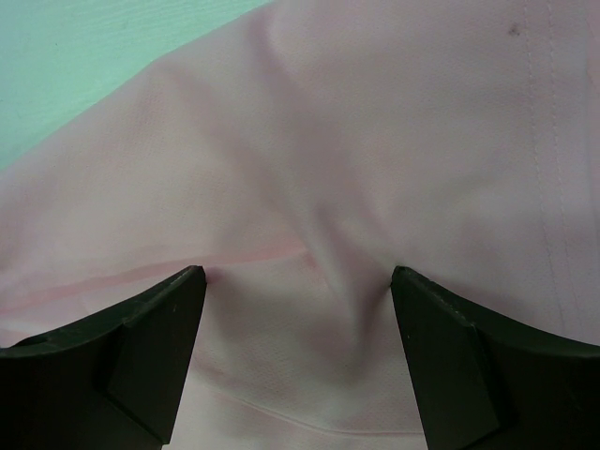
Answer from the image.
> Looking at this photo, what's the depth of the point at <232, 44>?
about 6.1 in
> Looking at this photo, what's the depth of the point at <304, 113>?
about 6.0 in
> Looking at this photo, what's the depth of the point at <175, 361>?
about 4.6 in
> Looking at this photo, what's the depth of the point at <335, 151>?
about 5.8 in
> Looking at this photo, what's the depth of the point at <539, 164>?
about 5.5 in
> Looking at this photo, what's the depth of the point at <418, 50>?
about 5.7 in
